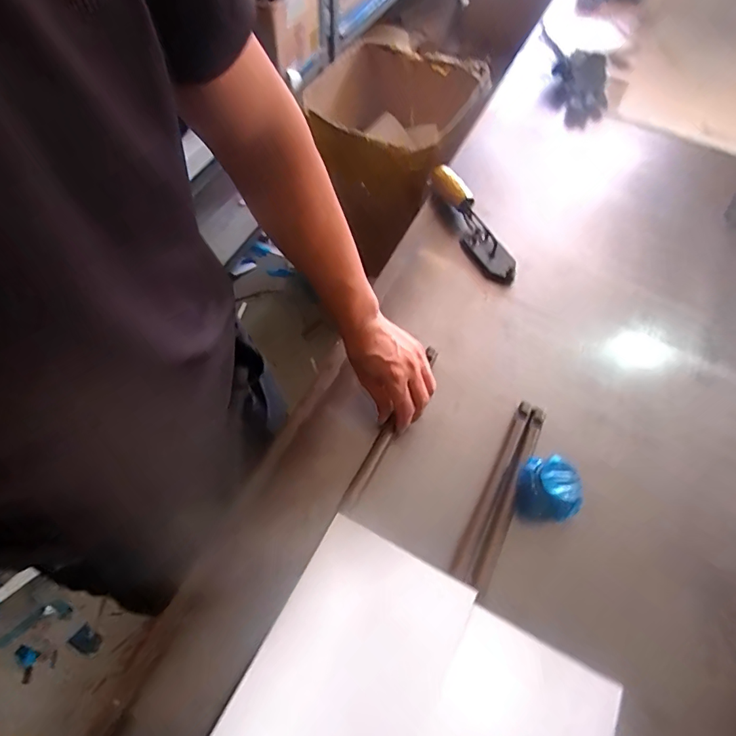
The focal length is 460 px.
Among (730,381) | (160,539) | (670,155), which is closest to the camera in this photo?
(160,539)

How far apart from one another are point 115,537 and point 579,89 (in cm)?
119.6

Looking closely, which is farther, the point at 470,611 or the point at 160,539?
the point at 160,539

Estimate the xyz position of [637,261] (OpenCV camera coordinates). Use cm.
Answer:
(45.9, -18.2, 78.6)

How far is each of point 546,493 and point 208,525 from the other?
1.356 ft

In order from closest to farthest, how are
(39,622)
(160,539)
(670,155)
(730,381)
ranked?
(39,622) < (160,539) < (730,381) < (670,155)

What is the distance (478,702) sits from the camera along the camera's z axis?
50.4 centimetres

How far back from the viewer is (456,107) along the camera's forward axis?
165.7 centimetres

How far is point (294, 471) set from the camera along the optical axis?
0.601 m

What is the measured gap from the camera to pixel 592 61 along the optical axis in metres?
1.061

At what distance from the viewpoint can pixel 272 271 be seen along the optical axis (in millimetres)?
1792

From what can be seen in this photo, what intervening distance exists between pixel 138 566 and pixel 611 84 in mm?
1277

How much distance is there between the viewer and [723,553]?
55.4 centimetres

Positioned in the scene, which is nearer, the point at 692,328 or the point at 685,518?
the point at 685,518

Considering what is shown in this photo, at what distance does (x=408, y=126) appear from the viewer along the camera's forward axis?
1776 millimetres

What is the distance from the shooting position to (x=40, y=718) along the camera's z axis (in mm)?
443

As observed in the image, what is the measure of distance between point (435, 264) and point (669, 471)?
0.439 metres

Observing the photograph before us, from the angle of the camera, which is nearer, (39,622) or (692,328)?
(39,622)

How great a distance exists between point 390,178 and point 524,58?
414 mm

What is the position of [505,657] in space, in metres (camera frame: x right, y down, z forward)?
(0.149, 0.313, 0.499)

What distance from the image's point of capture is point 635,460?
598mm

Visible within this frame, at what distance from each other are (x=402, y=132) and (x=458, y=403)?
1.431m

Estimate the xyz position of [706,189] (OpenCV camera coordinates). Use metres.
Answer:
(0.623, -0.329, 0.848)
